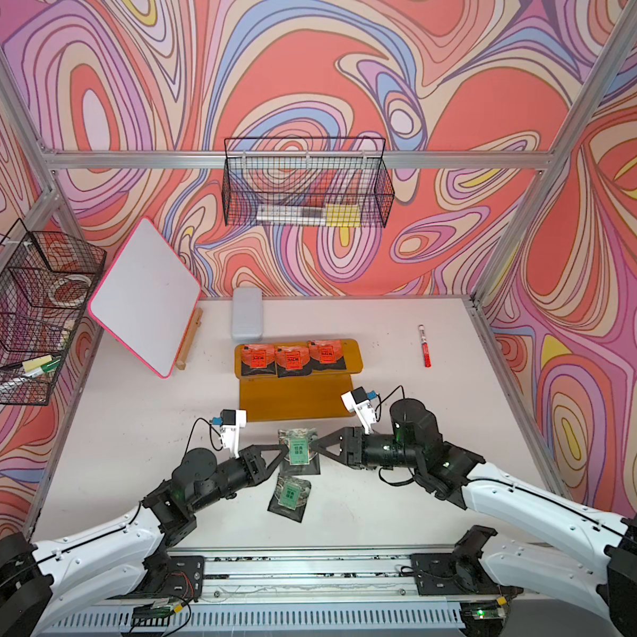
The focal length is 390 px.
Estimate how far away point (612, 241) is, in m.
0.764
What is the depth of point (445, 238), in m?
1.111
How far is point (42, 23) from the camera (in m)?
0.723
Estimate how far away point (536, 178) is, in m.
0.950
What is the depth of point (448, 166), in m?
0.952
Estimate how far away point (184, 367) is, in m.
1.055
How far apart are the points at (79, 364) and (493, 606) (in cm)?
112.0
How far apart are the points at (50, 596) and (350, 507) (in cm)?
58.4
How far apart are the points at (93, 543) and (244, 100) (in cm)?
86.4
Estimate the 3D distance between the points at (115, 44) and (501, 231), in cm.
103.2
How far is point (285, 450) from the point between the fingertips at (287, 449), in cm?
0.7
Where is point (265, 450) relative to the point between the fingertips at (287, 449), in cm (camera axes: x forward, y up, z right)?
-2.8, 0.6, -4.3
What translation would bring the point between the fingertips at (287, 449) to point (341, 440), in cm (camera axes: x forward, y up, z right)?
-5.4, 3.2, 9.7
